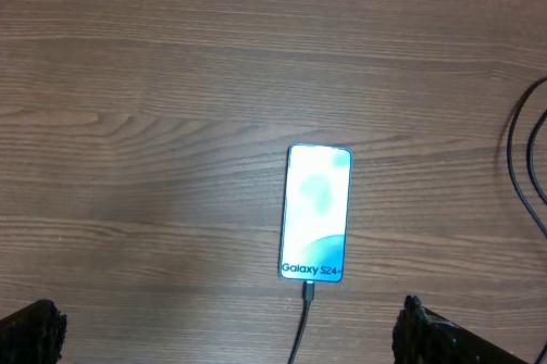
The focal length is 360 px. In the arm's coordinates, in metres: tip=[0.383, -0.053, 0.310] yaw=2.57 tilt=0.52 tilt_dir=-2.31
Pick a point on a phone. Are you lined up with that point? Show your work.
Phone: at (318, 172)
Where the gripper would land: (207, 239)
Gap right in the picture ≈ 0.127 m
Gap up in the picture ≈ 0.079 m
Picture right, in the arm's axes = (cos(yaw), sin(yaw)) = (cos(2.57), sin(2.57)) = (-0.841, 0.541)
Picture up, in the arm's axes = (-sin(yaw), cos(yaw)) = (-0.541, -0.841)
Move = gap right × picture right + gap up × picture up = 0.127 × (-0.841, 0.541) + 0.079 × (-0.541, -0.841) = (-0.150, 0.002) m
Goal = tip + move = (0.383, -0.053) + (-0.150, 0.002) = (0.233, -0.051) m
Distance to move = √((-0.150)² + 0.002²) = 0.150 m
Lined up (within 0.02 m)? 0.150 ≥ 0.02, so no
